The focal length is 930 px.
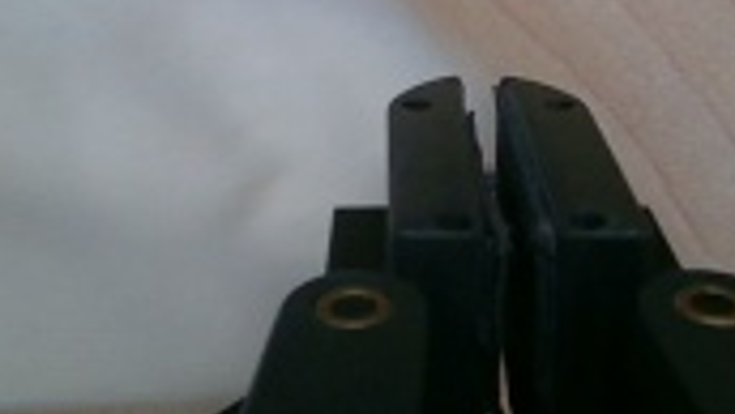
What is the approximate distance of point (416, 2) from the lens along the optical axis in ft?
0.494

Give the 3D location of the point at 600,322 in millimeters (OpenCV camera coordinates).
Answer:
(19, 9, 75)

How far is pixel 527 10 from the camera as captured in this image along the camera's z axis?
149mm

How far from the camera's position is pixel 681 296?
0.070 m

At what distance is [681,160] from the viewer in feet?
0.467

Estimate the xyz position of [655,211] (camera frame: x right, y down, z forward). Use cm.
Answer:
(4.4, 0.1, 14.1)

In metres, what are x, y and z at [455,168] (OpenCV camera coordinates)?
(0.008, -0.004, 0.084)

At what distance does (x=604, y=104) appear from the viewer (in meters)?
0.145

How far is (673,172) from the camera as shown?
14.2 cm

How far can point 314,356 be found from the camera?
64mm

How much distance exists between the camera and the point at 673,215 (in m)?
0.141

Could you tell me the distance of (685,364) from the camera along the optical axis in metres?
0.064
